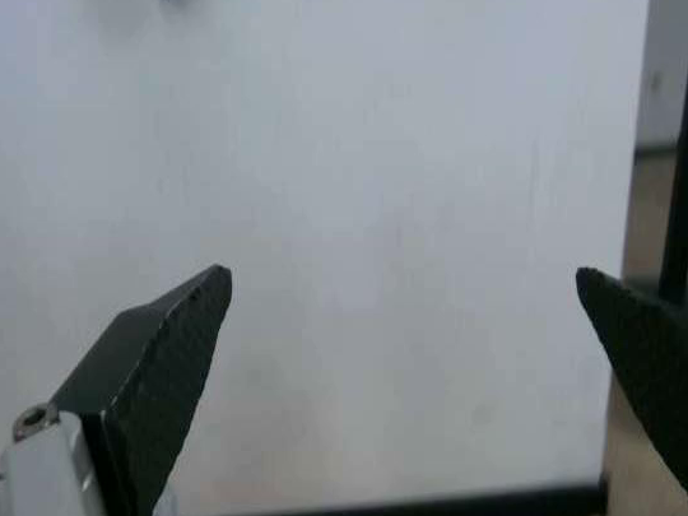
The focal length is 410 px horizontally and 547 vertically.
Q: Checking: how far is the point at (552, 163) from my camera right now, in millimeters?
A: 472 millimeters
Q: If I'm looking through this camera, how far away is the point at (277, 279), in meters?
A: 0.518 meters
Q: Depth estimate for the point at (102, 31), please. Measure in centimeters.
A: 45.5 centimeters
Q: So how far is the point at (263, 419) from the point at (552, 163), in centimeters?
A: 44.4 centimeters
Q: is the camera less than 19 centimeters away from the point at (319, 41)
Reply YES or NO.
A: NO
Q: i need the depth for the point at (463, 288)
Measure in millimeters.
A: 513 millimeters
